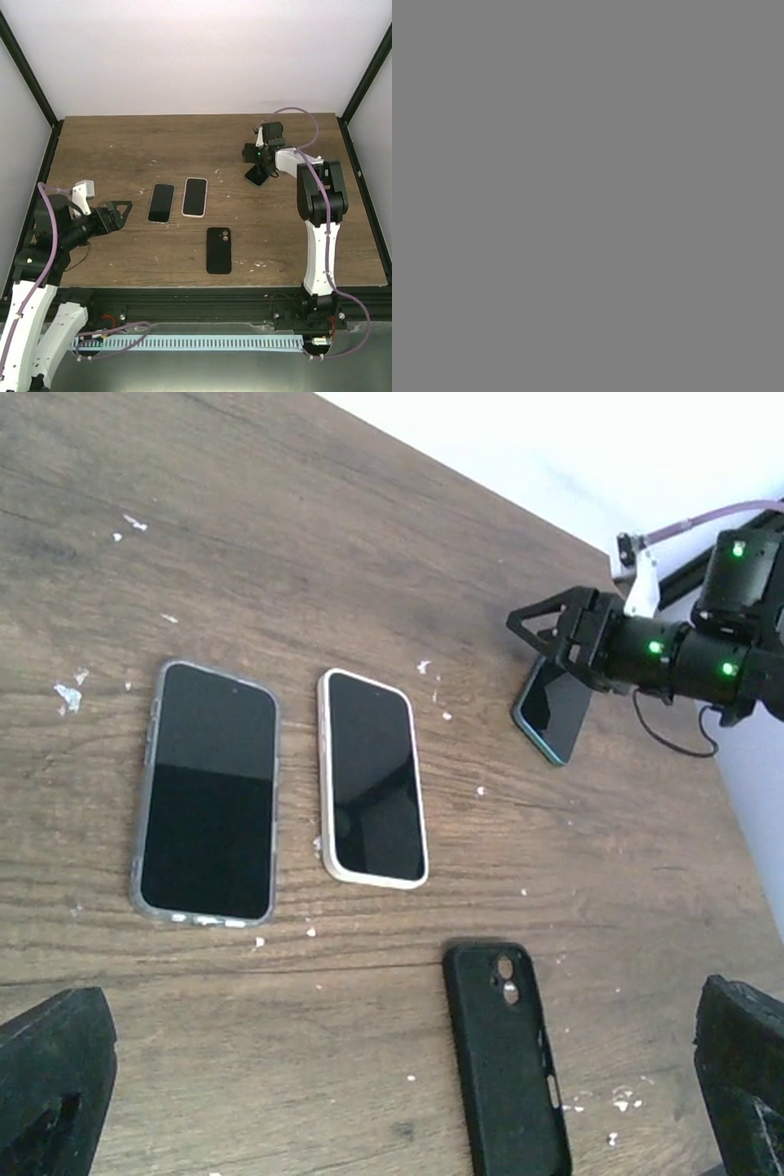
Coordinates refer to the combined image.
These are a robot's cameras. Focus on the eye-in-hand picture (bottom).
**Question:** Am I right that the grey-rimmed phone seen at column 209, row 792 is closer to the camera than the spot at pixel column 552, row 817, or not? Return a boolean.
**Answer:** True

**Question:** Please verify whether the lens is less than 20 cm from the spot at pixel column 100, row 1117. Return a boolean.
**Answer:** True

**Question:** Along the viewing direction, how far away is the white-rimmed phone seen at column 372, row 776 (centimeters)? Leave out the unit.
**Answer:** 43

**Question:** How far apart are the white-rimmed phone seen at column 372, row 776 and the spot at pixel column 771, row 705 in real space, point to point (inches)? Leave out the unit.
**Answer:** 11

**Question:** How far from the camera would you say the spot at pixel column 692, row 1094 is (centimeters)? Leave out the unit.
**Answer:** 51

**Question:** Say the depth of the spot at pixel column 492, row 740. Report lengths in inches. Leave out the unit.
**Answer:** 21

